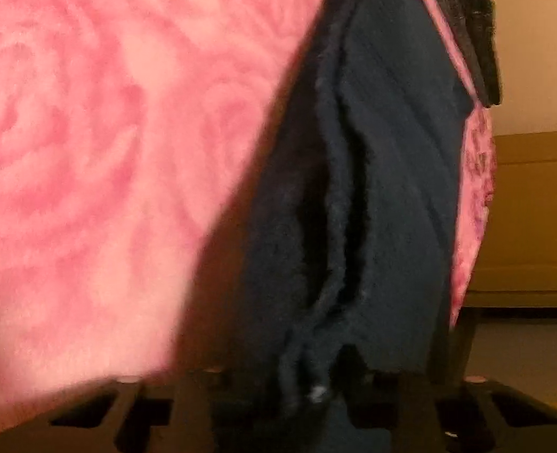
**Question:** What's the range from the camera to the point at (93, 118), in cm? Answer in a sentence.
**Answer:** From where the picture was taken, the point at (93, 118) is about 12.2 cm away.

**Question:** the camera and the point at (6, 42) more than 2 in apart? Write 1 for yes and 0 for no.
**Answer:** 1

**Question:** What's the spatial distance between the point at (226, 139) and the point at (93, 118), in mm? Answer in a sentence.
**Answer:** Taking depth into account, the point at (226, 139) and the point at (93, 118) are 64 mm apart.

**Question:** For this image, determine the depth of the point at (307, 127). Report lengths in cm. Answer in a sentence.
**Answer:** Measured from the camera, the point at (307, 127) is 17.6 cm away.

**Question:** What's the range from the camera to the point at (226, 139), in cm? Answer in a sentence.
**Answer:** The point at (226, 139) sits 17.2 cm from the camera.

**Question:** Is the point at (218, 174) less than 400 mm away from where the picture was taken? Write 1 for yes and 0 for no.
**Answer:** 1

